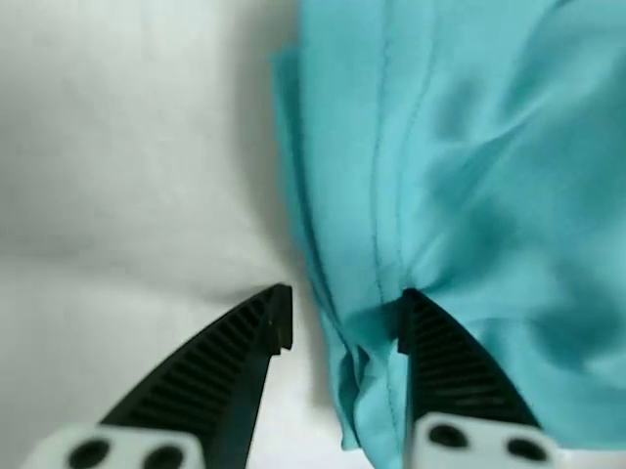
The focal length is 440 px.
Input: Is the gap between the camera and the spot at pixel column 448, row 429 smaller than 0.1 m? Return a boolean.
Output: true
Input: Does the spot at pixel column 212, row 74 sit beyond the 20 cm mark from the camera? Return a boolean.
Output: false
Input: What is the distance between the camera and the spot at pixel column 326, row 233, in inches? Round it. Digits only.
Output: 5
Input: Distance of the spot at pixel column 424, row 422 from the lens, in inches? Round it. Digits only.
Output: 3
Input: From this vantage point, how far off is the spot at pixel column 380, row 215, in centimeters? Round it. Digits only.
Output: 12
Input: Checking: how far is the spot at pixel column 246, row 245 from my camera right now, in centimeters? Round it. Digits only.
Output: 13
